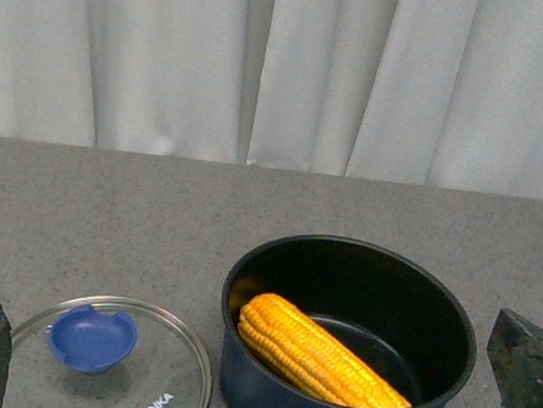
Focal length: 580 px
The lateral move that lines the hand up with the corn is 5 cm right.
The side offset from the fingertips to the pot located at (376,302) works out to 14 cm right.
Along the tool axis, the pot sits beyond the tool tip by 29 cm.
The forward offset of the corn from the gripper's fingertips along the approach axis is 24 cm.
